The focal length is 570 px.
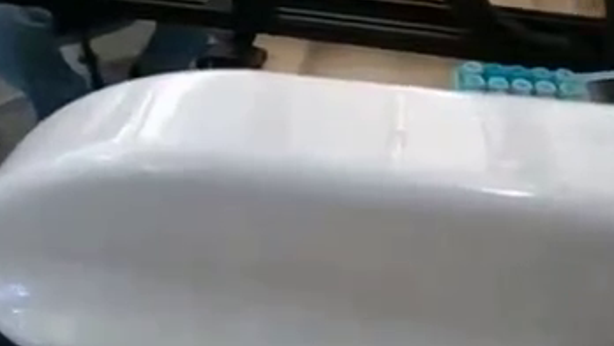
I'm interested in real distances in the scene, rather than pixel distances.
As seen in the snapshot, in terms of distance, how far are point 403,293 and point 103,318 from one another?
0.117ft

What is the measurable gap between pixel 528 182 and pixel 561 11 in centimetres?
60.8

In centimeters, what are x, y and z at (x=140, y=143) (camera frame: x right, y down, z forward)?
(-1.8, -0.3, 6.2)

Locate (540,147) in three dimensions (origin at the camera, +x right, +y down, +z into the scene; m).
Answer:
(0.026, -0.003, 0.065)

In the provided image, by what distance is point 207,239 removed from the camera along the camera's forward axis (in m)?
0.063

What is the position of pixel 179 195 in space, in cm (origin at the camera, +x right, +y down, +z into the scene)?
(-1.4, 0.2, 6.1)

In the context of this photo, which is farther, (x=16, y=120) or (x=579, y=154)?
(x=16, y=120)

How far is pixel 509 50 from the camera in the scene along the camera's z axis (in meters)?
0.533

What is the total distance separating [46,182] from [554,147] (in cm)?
5.7

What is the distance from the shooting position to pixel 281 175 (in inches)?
2.38

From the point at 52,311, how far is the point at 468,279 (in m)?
0.049

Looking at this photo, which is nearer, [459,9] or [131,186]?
[131,186]

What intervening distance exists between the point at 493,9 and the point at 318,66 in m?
0.166

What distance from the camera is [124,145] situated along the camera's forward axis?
62 millimetres

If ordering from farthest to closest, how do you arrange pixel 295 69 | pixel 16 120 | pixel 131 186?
pixel 16 120 > pixel 295 69 > pixel 131 186

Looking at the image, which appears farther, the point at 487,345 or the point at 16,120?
the point at 16,120

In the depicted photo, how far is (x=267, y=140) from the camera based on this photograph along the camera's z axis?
0.207ft

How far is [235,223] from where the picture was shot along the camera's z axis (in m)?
0.062

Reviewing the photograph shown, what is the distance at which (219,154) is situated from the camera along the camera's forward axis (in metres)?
0.061

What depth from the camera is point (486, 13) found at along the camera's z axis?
1.729 ft

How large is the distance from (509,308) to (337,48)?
0.505 meters

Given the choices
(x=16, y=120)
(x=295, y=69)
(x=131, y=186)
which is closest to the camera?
(x=131, y=186)

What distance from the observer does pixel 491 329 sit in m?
0.066
